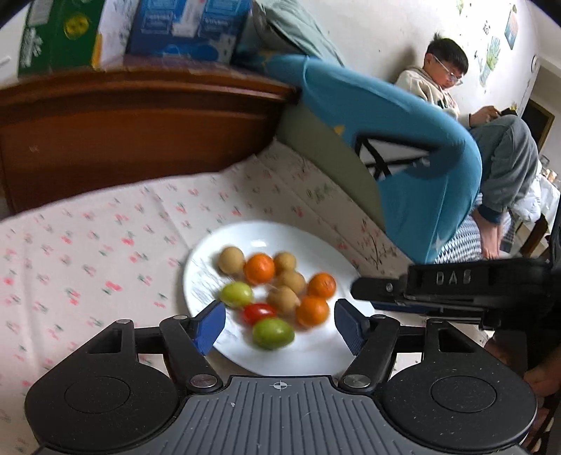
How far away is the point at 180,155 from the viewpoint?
359mm

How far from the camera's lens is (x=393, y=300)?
161 mm

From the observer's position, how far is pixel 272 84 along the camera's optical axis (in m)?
0.336

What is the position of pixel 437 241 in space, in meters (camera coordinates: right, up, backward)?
(0.173, 0.001, -0.255)

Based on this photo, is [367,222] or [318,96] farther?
[318,96]

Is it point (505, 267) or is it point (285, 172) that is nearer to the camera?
point (505, 267)

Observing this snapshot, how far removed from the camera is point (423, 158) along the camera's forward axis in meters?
0.237

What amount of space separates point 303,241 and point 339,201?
0.230 ft

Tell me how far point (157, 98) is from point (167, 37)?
26.3 cm

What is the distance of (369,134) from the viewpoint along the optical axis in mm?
284

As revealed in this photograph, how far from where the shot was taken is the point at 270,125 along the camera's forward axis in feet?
1.334

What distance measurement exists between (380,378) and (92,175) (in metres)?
0.401

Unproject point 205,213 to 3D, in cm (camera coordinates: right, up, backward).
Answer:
(-9.9, 3.7, -32.9)

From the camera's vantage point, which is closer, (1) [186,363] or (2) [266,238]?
(1) [186,363]

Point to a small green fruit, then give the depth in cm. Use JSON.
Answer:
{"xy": [236, 294], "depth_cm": 22.8}

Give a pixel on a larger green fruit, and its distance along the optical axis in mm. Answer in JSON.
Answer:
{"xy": [273, 333], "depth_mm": 204}

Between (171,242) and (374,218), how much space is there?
0.236 metres

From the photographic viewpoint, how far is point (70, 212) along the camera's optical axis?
241mm

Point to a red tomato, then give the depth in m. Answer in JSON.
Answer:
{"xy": [259, 312], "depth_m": 0.222}

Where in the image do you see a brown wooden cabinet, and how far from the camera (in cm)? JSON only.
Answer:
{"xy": [133, 133], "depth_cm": 29.4}

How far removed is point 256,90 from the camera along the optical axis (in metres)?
0.332

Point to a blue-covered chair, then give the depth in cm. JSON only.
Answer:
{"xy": [403, 147], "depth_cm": 25.3}

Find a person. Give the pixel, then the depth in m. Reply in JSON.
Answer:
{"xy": [445, 88], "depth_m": 0.790}
